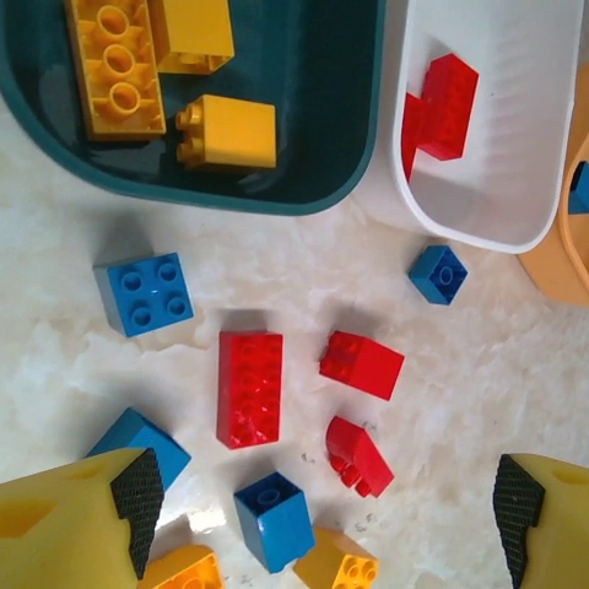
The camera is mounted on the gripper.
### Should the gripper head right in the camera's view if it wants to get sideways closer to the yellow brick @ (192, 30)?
No

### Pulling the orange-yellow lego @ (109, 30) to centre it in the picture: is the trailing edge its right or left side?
Left

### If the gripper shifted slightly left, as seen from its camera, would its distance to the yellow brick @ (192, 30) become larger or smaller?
Smaller

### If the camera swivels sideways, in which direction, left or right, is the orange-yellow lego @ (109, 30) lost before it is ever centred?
Right

